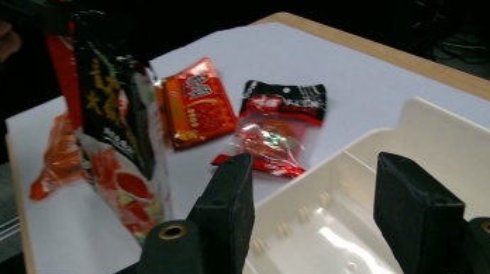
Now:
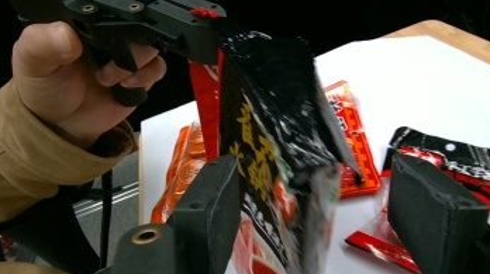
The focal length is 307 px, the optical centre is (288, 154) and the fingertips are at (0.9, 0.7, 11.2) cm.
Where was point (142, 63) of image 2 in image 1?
out of view
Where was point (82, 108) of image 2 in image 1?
out of view
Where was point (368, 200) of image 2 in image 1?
[229, 136]
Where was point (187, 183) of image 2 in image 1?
[67, 152]
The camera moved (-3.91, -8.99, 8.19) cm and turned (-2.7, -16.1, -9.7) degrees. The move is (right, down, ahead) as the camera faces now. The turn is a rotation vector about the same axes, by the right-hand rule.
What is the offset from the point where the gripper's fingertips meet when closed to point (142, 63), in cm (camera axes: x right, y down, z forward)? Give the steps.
Match in image 1: out of view, so can't triangulate
Depth by eye ≈ 22.8 cm
Right of the camera = (x − centre x) × depth / focal length = (142 − 288) × 22.8 / 307 = -10.8 cm
Down from the camera = (y − centre y) × depth / focal length = (63 − 154) × 22.8 / 307 = -6.8 cm
From the fingertips = (right, down, depth) − fingertips = (-10.8, -6.8, 22.8) − (0.9, 0.7, 11.2) = (-11.7, -7.5, 11.6) cm
Would closing now pinch that exact spot? no
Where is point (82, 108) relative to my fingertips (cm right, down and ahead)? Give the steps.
Match in image 1: out of view, so can't triangulate
Depth by eye ≈ 24.6 cm
Right of the camera ≈ -16.7 cm
Down from the camera ≈ -3.7 cm
From the fingertips = (right, down, depth) − fingertips = (-16.7, -3.7, 24.6) − (0.9, 0.7, 11.2) = (-17.6, -4.4, 13.4) cm
Would closing now pinch that exact spot? no
